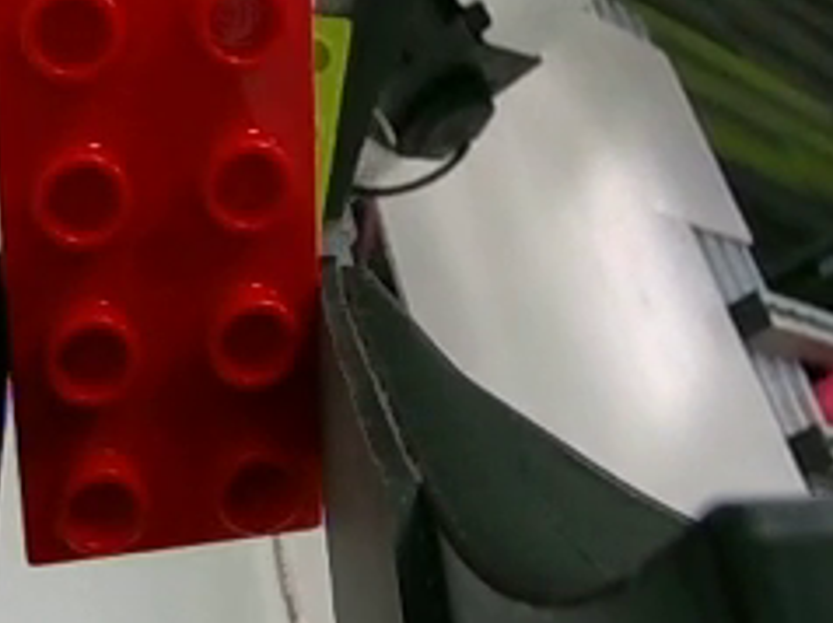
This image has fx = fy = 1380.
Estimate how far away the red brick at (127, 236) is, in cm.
13.7
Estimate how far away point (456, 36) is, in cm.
60.1
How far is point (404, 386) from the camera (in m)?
0.10
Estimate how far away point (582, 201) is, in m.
0.96
